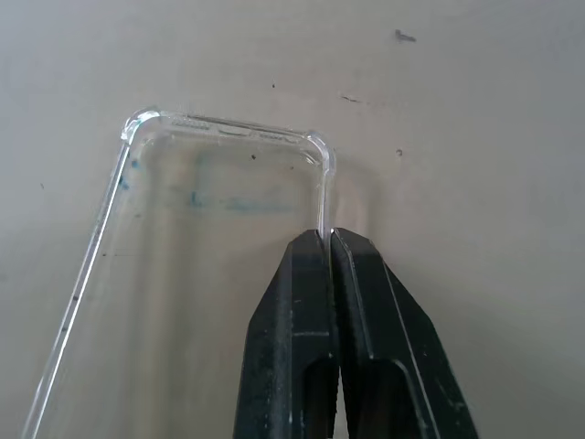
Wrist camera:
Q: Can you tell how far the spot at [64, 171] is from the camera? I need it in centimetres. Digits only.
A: 10.3
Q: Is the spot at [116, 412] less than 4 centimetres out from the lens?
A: no
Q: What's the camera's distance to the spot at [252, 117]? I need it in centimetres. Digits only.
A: 11.6
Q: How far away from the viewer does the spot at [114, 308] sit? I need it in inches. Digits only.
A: 3.7
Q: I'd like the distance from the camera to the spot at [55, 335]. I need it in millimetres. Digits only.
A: 90
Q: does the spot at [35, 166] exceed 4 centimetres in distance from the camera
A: yes
